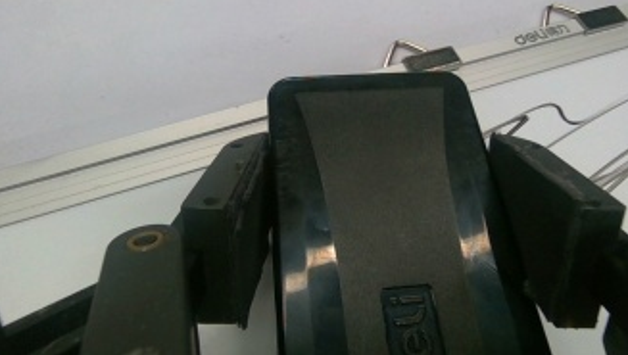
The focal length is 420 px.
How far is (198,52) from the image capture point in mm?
156

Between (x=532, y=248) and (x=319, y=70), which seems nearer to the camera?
(x=532, y=248)

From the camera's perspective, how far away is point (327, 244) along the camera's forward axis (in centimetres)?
7.9

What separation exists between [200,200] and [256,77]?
89mm

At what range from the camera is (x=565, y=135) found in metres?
0.128

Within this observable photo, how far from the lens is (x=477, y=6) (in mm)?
166

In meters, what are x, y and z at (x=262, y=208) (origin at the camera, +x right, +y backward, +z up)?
(-0.011, -0.087, -0.006)

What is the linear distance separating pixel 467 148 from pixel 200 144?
75 millimetres

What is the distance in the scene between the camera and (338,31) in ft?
0.524

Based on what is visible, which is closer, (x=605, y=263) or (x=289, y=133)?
(x=605, y=263)

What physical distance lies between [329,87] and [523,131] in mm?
70

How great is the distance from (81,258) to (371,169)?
0.084m

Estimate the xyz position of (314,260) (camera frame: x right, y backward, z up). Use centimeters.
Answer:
(0.0, -7.8, -1.5)

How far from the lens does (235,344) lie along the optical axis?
0.100m

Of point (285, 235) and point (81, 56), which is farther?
point (81, 56)

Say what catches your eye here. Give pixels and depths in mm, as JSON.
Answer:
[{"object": "black whiteboard eraser", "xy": [394, 236], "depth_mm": 79}]

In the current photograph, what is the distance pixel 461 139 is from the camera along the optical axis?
0.298ft

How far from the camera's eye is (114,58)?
0.509 feet
